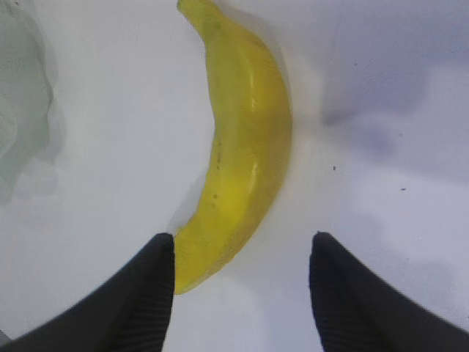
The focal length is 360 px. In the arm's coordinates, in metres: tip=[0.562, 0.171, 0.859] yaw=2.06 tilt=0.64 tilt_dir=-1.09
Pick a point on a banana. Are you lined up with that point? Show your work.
Banana: pixel (250, 155)
Going straight down, the gripper lands at: (337, 180)
Error right in the image: about -0.029 m
Error up in the image: about 0.019 m
Image right, in the arm's axes = (cos(yaw), sin(yaw)) = (cos(2.06), sin(2.06)) = (-0.470, 0.883)
Image up, in the arm's axes = (-sin(yaw), cos(yaw)) = (-0.883, -0.470)
Move = error right * image right + error up * image up = -0.029 * (-0.470, 0.883) + 0.019 * (-0.883, -0.470) = (-0.003, -0.035) m
Target = tip + move = (0.562, 0.171) + (-0.003, -0.035) = (0.559, 0.136) m
Distance to move = sqrt((-0.003)^2 + (-0.035)^2) = 0.035 m
Lined up (within 0.02 m)? 0.035 >= 0.02, so no
